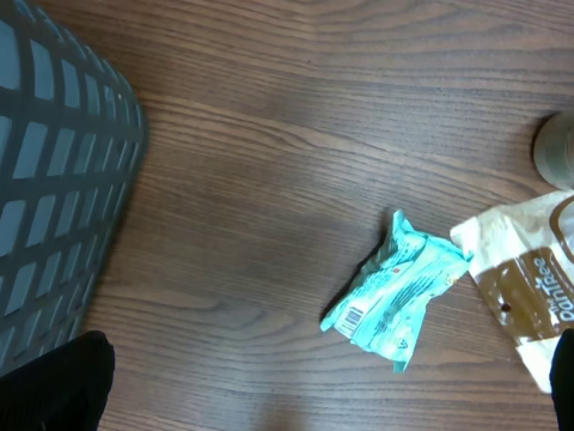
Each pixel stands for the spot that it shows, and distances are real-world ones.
If I drew a straight line from the spot at pixel (43, 70) to the spot at pixel (362, 176), how long would it be? No need to be exact.

23 cm

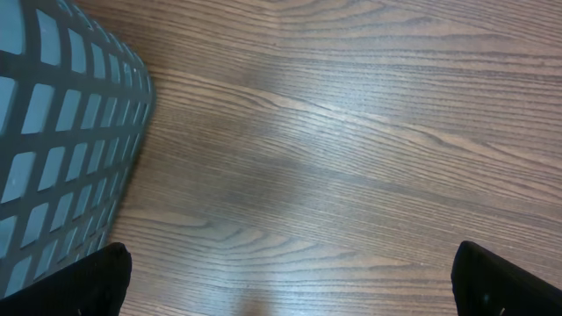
If I drew a straight line from the spot at pixel (419, 109) to the spot at pixel (163, 103), how long would it be? No need to be exact.

29 cm

